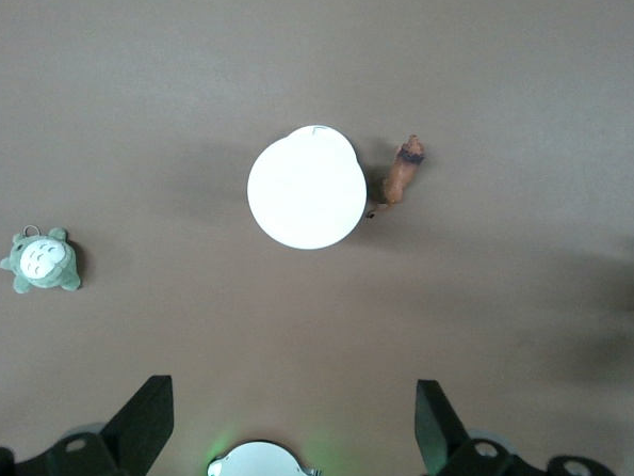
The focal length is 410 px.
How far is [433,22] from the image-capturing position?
1.872 ft

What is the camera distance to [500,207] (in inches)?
24.37

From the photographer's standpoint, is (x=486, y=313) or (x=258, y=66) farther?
(x=486, y=313)

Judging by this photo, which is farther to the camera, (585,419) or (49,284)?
(585,419)

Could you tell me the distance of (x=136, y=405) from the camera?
4.93 inches

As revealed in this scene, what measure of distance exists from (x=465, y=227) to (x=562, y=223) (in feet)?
0.481

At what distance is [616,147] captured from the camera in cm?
59.4

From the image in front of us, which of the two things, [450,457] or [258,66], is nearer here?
[450,457]

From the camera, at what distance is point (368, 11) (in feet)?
1.873

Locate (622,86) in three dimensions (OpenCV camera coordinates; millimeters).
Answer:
(430, -212, 577)

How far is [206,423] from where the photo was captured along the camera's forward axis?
0.717m

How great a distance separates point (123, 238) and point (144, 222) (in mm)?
45

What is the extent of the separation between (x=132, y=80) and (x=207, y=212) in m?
0.217

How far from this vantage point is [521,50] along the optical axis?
57.3cm

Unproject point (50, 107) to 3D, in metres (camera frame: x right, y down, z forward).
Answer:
(-0.395, -0.194, 0.615)

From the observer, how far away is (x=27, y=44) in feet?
1.962

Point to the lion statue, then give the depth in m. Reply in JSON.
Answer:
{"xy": [403, 177], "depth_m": 0.561}

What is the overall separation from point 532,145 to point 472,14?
202 millimetres
